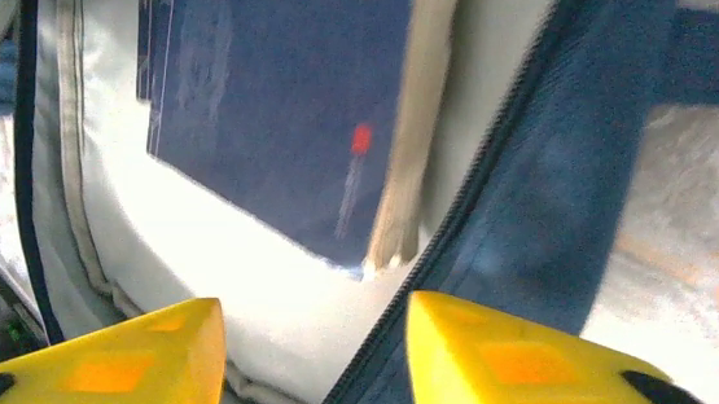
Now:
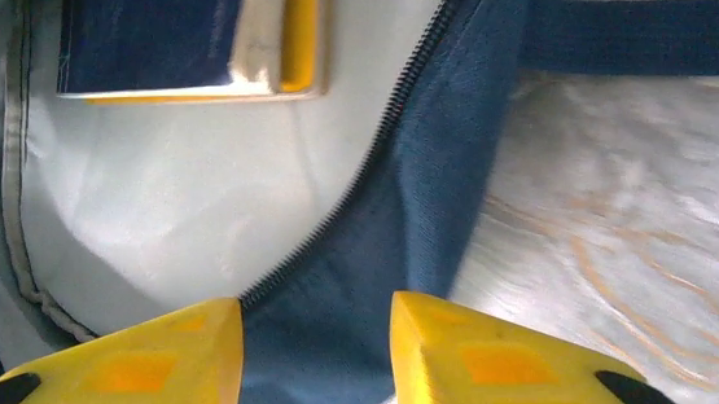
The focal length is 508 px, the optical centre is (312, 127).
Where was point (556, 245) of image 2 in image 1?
[695, 294]
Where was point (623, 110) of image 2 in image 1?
out of view
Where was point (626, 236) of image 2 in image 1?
out of view
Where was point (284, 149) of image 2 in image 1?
hidden
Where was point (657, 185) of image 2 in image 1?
out of view
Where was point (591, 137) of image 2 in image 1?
out of view
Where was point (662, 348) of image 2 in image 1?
out of view
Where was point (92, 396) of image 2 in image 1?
on the gripper
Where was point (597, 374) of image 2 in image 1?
on the gripper
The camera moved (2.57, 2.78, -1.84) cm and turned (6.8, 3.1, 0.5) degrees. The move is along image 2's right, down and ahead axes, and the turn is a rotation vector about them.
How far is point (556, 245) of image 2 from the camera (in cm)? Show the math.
In image 1: (695, 294)
Lens distortion: small
With the camera's turn undone = (695, 294) rotated by (-6.8, -3.1, -0.5) degrees = (672, 352)
Parallax in x = 672 - 556 = 116 px
Pixels from centre = 672 - 312 = 360 px
Depth = (focal length * move right - pixels from centre * move ahead) / parallax = (508 * 2.57 - 360 * (-1.84)) / 116 = (1305.56 - (-662.4)) / 116 = 1967.96 / 116 = 17.0 cm
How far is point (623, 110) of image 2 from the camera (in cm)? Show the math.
In image 1: out of view, so can't triangulate
Depth by eye ≈ 15.9 cm
